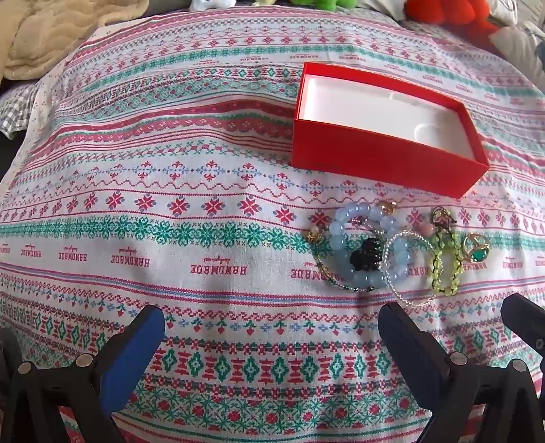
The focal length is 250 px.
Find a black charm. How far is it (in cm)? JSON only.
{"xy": [366, 259], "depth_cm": 18.1}
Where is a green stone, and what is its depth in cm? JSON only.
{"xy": [481, 254], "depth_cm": 17.9}
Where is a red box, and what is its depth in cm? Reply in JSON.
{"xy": [328, 143], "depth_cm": 19.8}
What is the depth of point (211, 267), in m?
0.187
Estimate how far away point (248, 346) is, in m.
0.163
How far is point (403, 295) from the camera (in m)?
0.175
